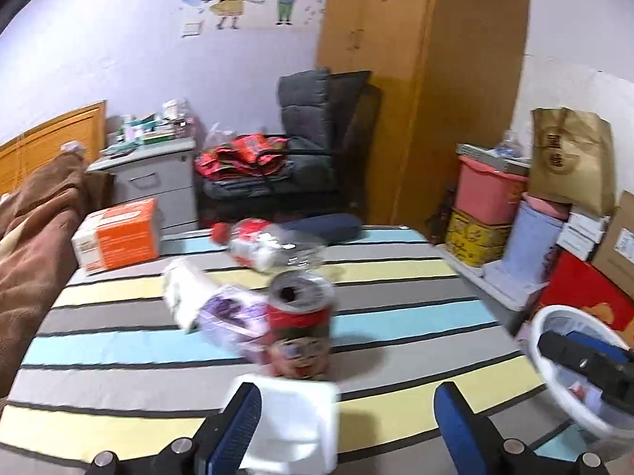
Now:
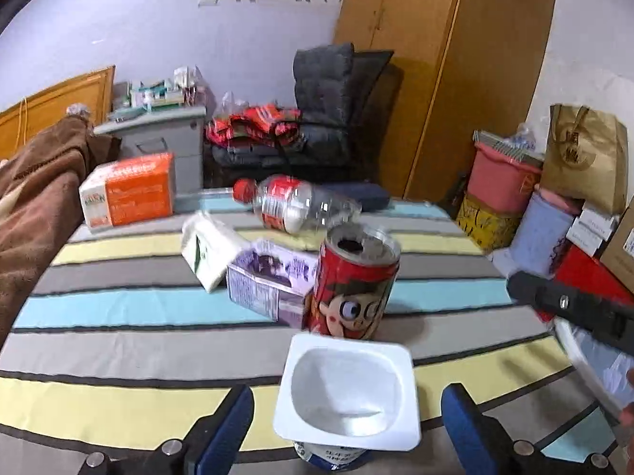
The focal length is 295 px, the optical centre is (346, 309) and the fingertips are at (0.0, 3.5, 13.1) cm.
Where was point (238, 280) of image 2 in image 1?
[208, 323]
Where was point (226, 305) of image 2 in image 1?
[199, 345]
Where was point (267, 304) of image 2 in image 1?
[233, 344]
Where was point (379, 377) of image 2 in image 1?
[307, 412]
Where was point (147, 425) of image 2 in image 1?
[134, 448]
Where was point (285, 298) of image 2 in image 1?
[245, 339]
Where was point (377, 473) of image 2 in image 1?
out of view
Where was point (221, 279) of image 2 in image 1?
[195, 321]
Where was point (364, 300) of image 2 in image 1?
[304, 342]
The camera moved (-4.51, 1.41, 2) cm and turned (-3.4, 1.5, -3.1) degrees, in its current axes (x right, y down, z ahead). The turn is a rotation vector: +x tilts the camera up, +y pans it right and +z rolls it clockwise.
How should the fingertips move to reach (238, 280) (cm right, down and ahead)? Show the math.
In image 1: (208, 323)
Lens distortion: too large to triangulate
Estimated depth ≈ 21.2 cm
Right of the camera ≈ -8.2 cm
Down from the camera ≈ -2.2 cm
From the fingertips = (right, down, depth) − fingertips = (-8.2, -2.2, 21.2) − (0.0, 3.5, 13.1) = (-8.2, -5.7, 8.1) cm
Is that point where the fingertips would close? no
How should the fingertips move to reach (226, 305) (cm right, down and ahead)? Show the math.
In image 1: (199, 345)
Lens distortion: too large to triangulate
Estimated depth ≈ 22.6 cm
Right of the camera ≈ -9.7 cm
Down from the camera ≈ -0.3 cm
From the fingertips = (right, down, depth) − fingertips = (-9.7, -0.3, 22.6) − (0.0, 3.5, 13.1) = (-9.7, -3.8, 9.5) cm
Is that point where the fingertips would close? no
